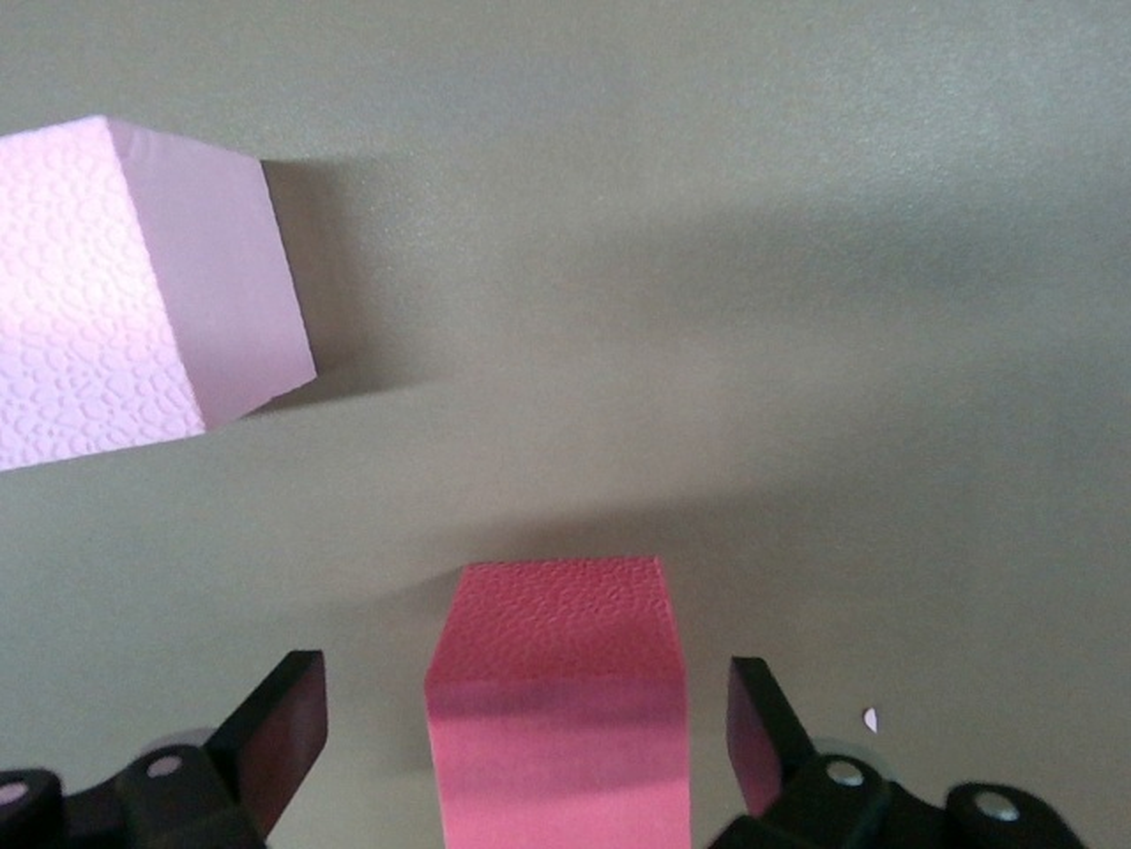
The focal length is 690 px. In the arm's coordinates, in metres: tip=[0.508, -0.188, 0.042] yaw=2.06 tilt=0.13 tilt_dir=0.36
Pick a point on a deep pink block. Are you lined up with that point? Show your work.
Deep pink block: pixel (557, 683)
Going straight down, the gripper lands at: (528, 691)
Offset right in the image: about 0.008 m
Offset up in the image: about 0.014 m
Image right, in the arm's axes = (cos(yaw), sin(yaw)) = (cos(2.06), sin(2.06)) = (-0.470, 0.883)
Image up, in the arm's axes = (-sin(yaw), cos(yaw)) = (-0.883, -0.470)
Move = offset right * image right + offset up * image up = 0.008 * (-0.470, 0.883) + 0.014 * (-0.883, -0.470) = (-0.016, 0.000) m
Goal = tip + move = (0.508, -0.188) + (-0.016, 0.000) = (0.492, -0.188) m
Length of the move = sqrt((-0.016)^2 + 0.000^2) = 0.016 m
Lined up (within 0.02 m)? 0.016 < 0.02, so yes
